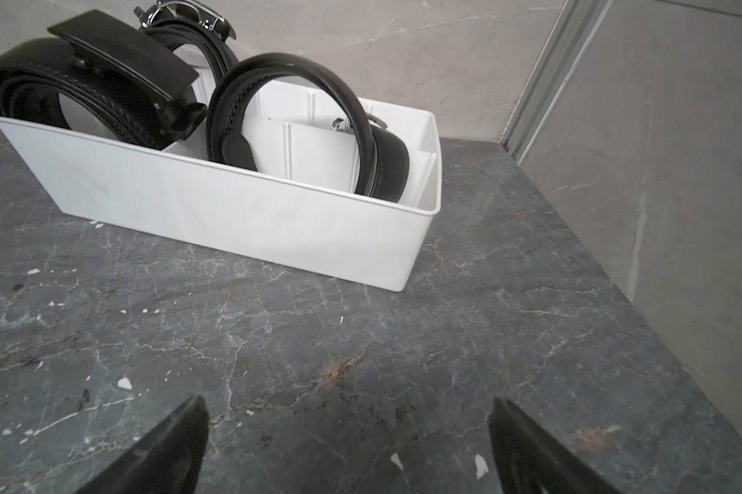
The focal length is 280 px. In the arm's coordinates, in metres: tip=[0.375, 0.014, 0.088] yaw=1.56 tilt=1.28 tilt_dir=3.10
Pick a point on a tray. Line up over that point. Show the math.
Tray: at (224, 213)
Going straight down, the gripper lands at: (340, 468)
Error right in the picture ≈ -0.094 m
Error up in the picture ≈ 0.131 m
Picture right, in the arm's axes = (cos(yaw), sin(yaw)) = (cos(1.56), sin(1.56)) = (0.011, 1.000)
Picture up, in the arm's axes = (-sin(yaw), cos(yaw)) = (-1.000, 0.011)
Move = error right * picture right + error up * picture up = -0.094 * (0.011, 1.000) + 0.131 * (-1.000, 0.011) = (-0.132, -0.093) m
Target = tip + move = (0.375, 0.014) + (-0.132, -0.093) = (0.243, -0.079) m
Distance to move = sqrt((-0.132)^2 + (-0.093)^2) = 0.161 m
Lined up before the move (within 0.02 m)? 0.161 >= 0.02, so no
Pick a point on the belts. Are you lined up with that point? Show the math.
Belts: at (27, 91)
Going straight down, the gripper lands at: (340, 468)
Error right in the picture ≈ -0.214 m
Error up in the picture ≈ 0.157 m
Picture right, in the arm's axes = (cos(yaw), sin(yaw)) = (cos(1.56), sin(1.56)) = (0.011, 1.000)
Picture up, in the arm's axes = (-sin(yaw), cos(yaw)) = (-1.000, 0.011)
Move = error right * picture right + error up * picture up = -0.214 * (0.011, 1.000) + 0.157 * (-1.000, 0.011) = (-0.159, -0.212) m
Target = tip + move = (0.375, 0.014) + (-0.159, -0.212) = (0.216, -0.198) m
Distance to move = sqrt((-0.159)^2 + (-0.212)^2) = 0.265 m
Lined up (within 0.02 m)? 0.265 >= 0.02, so no
